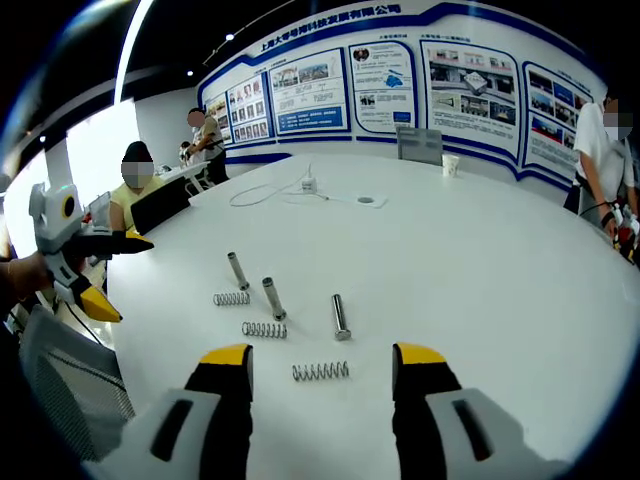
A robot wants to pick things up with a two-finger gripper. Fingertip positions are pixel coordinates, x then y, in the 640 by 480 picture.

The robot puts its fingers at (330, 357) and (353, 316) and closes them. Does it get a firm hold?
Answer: No

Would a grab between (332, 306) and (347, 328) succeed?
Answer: No

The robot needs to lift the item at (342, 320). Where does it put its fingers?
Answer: [[324, 318], [355, 315]]

